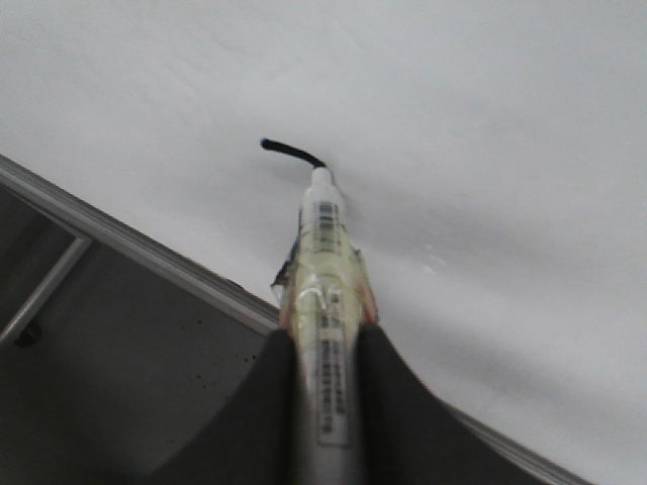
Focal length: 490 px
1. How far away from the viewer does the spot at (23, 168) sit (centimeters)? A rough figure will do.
About 25 centimeters from the camera.
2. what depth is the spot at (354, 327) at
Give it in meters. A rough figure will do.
Somewhere near 0.11 meters.
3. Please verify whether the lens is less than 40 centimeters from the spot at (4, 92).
yes
